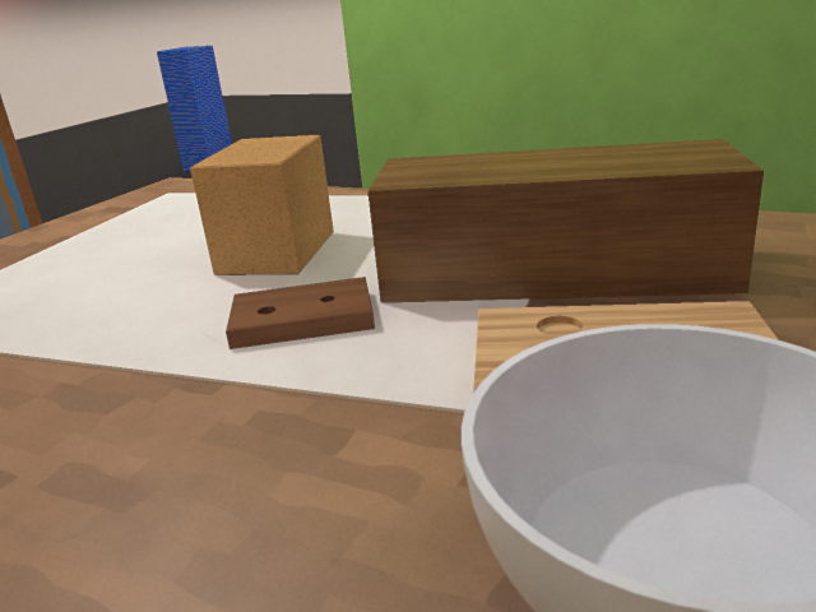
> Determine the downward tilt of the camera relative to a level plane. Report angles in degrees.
25
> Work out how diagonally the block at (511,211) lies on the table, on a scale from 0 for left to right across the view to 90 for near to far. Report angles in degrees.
7
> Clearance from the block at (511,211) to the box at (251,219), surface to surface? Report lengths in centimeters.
4.6
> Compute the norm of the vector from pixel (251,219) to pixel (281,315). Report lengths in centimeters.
7.6
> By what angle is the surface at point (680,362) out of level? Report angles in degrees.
81
